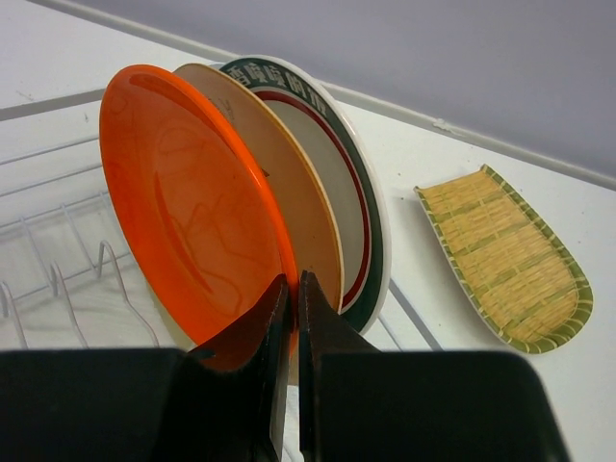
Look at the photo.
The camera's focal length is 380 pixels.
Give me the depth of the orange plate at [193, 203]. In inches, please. 7.3
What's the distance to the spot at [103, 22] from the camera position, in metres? 0.444
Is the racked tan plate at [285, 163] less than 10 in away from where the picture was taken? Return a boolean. True
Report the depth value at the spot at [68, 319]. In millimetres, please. 288
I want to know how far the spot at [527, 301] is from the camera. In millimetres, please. 420
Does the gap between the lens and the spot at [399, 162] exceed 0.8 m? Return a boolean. False
